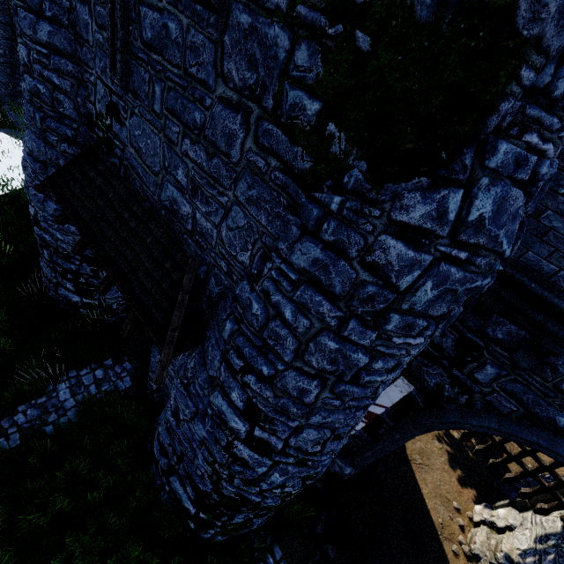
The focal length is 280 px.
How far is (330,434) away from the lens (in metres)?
4.54

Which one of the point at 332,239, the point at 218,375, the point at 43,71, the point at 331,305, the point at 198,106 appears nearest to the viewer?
the point at 332,239

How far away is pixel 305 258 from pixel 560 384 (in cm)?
514

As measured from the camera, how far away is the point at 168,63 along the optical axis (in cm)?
418

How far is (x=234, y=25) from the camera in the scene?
10.6ft

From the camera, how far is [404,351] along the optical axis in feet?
11.3

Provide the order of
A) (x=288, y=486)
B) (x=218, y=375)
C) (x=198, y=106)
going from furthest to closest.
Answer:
(x=288, y=486), (x=218, y=375), (x=198, y=106)

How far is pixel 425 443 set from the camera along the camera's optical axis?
12062 mm

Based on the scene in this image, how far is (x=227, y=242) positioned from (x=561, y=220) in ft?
15.6

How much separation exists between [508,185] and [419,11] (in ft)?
5.00

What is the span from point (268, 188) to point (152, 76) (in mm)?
2995

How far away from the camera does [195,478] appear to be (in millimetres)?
6270

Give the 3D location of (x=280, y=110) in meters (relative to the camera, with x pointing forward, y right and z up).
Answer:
(3.15, -0.01, 1.91)

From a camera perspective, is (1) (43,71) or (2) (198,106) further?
(1) (43,71)

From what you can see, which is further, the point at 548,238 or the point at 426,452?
the point at 426,452

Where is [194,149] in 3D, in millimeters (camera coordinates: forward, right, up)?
(4359, -1355, 2050)

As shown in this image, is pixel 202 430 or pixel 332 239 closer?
pixel 332 239

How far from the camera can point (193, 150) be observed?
14.4 ft

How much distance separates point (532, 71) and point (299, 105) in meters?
1.92

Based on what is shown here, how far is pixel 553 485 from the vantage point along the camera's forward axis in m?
7.88

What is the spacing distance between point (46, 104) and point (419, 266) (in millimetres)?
9027

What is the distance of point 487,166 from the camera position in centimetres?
236

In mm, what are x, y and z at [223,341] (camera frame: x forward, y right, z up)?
(4738, -985, -999)
